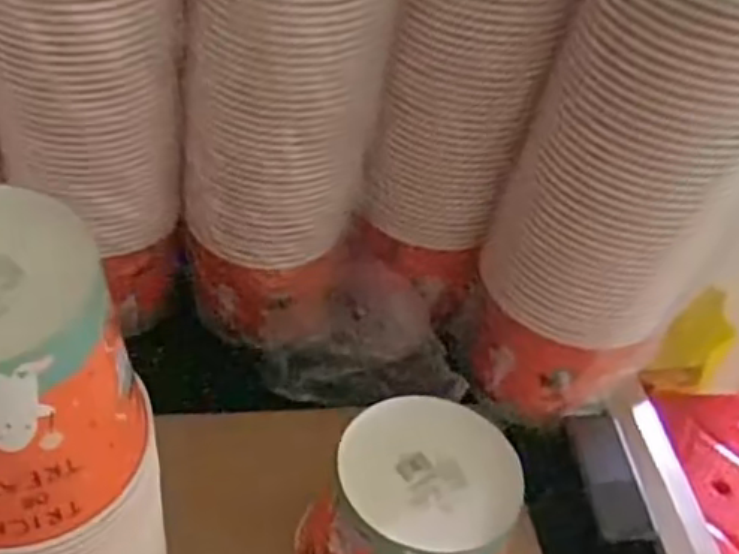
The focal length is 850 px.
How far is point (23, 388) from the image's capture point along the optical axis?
36.7 cm

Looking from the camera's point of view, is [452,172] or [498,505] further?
[452,172]

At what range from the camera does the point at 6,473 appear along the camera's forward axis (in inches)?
15.43

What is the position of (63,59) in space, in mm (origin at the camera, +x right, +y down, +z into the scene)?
(-230, -162, 636)

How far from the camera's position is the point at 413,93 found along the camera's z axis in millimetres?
756

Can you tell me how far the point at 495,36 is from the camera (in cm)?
71.2

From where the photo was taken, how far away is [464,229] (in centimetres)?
80.8

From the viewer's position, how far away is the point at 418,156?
0.79 meters

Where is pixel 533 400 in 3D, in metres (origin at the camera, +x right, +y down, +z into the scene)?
(0.148, 0.117, 0.813)

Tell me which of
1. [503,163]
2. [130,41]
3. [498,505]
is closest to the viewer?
[498,505]

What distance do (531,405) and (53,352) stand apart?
1.756 ft

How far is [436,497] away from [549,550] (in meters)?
0.22

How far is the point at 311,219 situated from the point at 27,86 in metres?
0.25

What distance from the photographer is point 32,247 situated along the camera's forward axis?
0.42 m

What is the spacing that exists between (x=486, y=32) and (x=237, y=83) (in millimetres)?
197

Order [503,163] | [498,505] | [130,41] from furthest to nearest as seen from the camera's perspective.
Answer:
[503,163] > [130,41] > [498,505]

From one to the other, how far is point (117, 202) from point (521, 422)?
0.42m

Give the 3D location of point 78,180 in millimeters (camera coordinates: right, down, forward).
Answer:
(-243, -80, 698)

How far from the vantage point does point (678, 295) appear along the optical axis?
0.77 metres

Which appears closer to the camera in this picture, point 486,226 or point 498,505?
point 498,505

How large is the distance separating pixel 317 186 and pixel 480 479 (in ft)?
0.89

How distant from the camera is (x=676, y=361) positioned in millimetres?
1250
